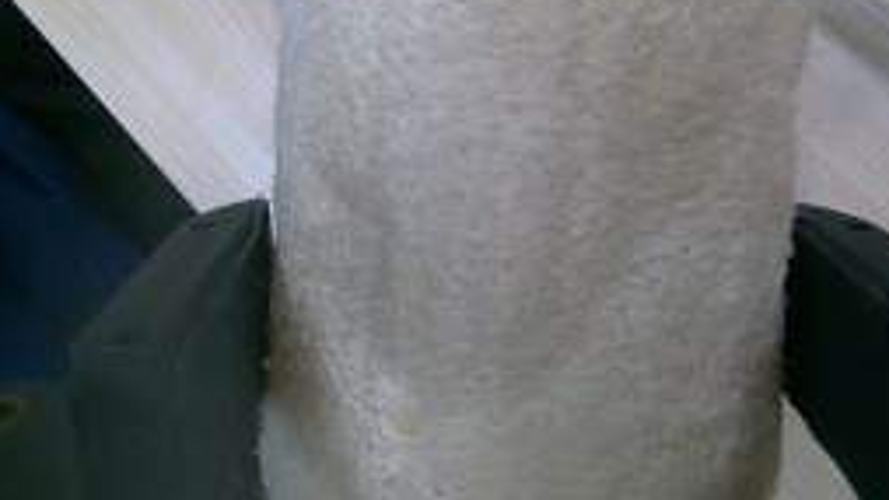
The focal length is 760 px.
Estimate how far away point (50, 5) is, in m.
0.27
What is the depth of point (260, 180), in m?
0.25
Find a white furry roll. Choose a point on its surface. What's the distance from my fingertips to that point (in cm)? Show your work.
Where the fingertips would meet: pixel (510, 246), depth ≈ 11.2 cm
White furry roll: pixel (547, 8), depth ≈ 6.6 cm
Forward = object depth − fingertip depth = 6.6 − 11.2 = -4.6 cm
Right of the fingertips ≈ 0.0 cm
Down from the fingertips ≈ -2.3 cm
Distance = √(forward² + right² + down²) = √((-4.6)² + 0.0² + (-2.3)²) = 5.1 cm
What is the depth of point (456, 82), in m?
0.07
